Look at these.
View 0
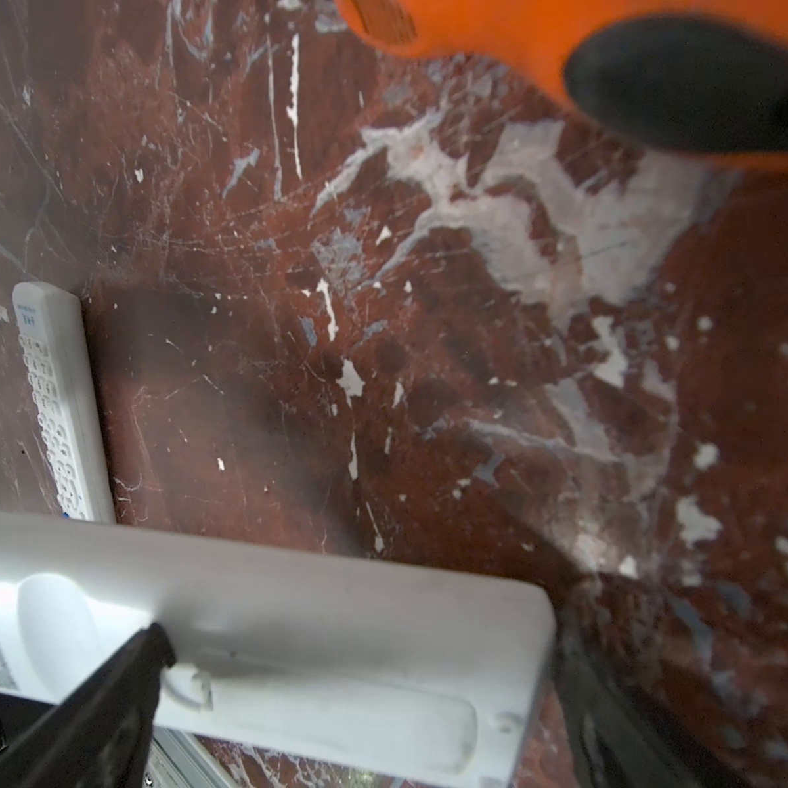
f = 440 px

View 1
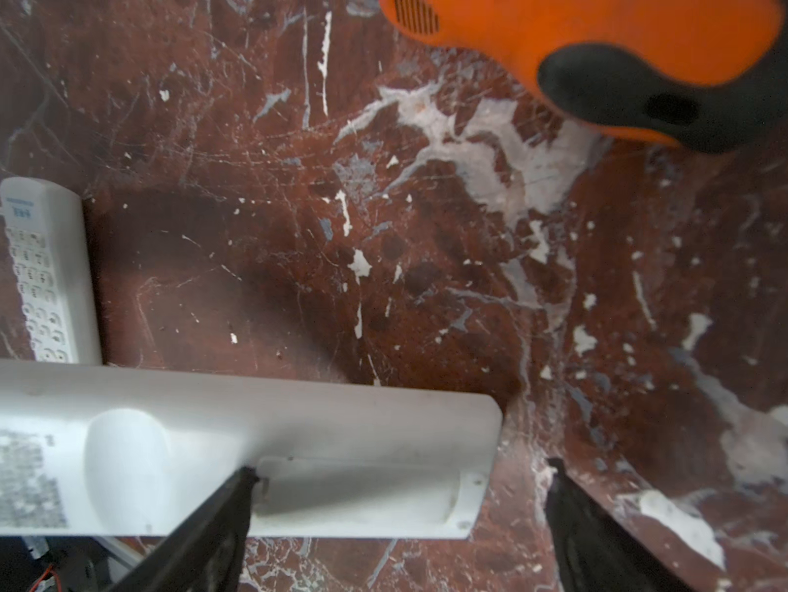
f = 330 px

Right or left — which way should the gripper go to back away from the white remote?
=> Right.
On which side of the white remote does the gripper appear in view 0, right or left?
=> Right.
